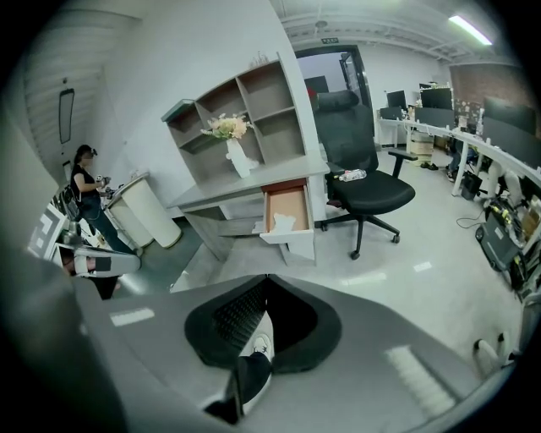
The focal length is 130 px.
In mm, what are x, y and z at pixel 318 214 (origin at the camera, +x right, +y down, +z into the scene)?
(429, 9, 1074)

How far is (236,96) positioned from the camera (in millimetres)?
635

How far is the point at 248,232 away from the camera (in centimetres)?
99.0

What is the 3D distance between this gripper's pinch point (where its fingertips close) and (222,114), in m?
0.66

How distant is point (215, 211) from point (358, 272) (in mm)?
1229

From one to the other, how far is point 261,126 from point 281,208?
57.6cm

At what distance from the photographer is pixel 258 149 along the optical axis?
845 millimetres

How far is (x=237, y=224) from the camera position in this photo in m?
1.09

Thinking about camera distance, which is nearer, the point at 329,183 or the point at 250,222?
the point at 329,183

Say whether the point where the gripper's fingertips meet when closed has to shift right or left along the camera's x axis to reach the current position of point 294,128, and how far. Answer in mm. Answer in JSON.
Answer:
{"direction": "right", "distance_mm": 168}

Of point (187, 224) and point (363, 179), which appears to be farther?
point (187, 224)

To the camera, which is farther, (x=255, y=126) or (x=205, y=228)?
(x=205, y=228)

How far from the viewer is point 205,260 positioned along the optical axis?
101.7 centimetres

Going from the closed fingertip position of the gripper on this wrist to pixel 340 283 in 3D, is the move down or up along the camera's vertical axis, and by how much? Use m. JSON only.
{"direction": "down", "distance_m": 0.402}

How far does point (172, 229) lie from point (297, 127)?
1437 millimetres

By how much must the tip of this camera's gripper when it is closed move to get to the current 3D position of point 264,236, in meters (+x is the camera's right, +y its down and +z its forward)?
(-0.012, 0.036, 0.381)

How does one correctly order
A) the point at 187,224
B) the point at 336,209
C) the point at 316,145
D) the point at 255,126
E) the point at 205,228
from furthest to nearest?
the point at 187,224
the point at 336,209
the point at 205,228
the point at 316,145
the point at 255,126

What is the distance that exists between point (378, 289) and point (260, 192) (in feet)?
2.99

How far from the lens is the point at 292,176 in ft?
1.55

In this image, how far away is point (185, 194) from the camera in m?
0.85

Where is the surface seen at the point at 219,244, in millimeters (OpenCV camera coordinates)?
(-452, 286, 1103)

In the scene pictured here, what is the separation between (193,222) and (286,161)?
77.2cm

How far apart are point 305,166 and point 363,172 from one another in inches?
25.84

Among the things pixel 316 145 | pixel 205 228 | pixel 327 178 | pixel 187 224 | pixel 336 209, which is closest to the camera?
pixel 316 145

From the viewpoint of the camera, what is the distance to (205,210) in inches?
39.38

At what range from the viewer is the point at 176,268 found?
0.84 metres

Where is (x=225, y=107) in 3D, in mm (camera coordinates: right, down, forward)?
(-290, -701, 683)
